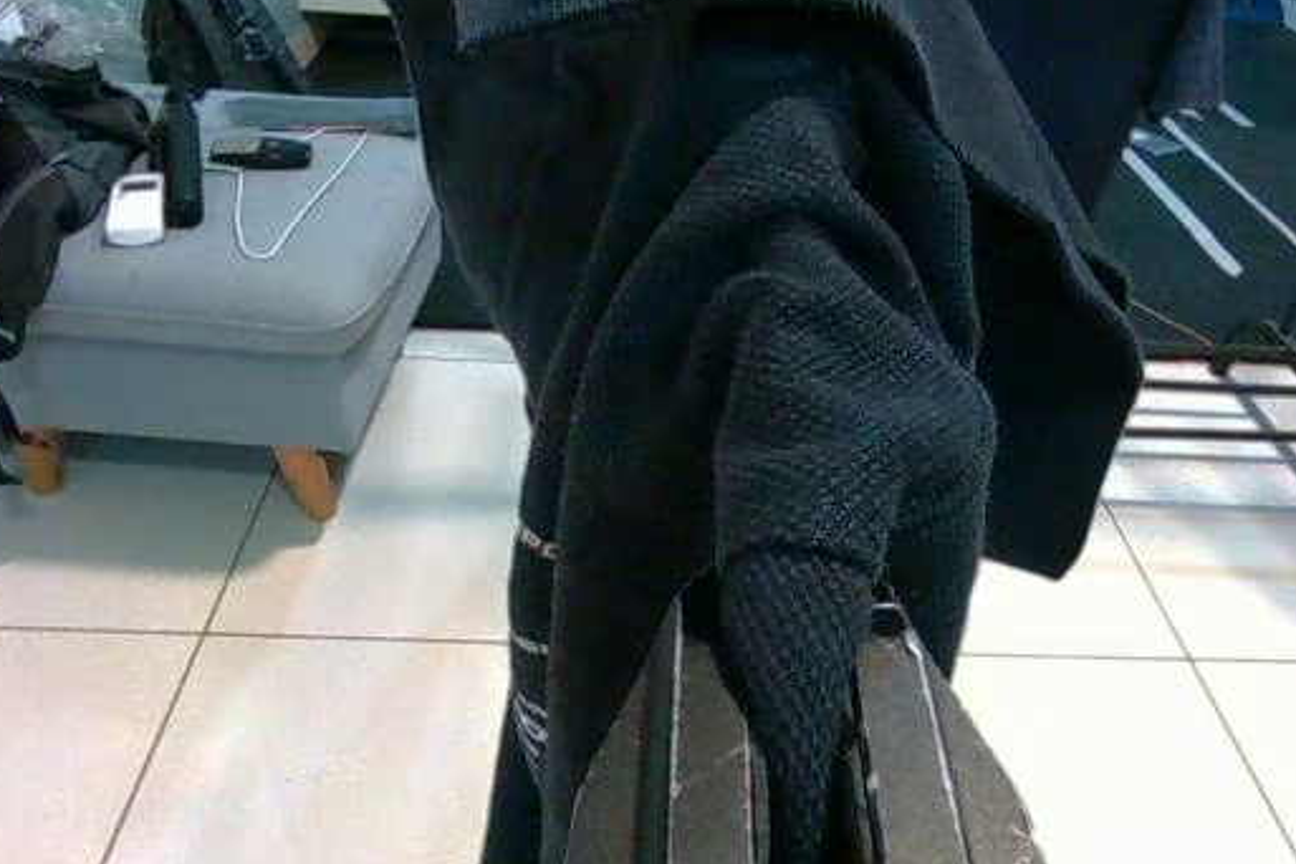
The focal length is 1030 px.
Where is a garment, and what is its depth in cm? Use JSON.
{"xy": [766, 223], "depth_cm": 10.7}
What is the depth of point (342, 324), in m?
0.960
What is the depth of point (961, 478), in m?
0.101
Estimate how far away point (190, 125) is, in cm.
108.7
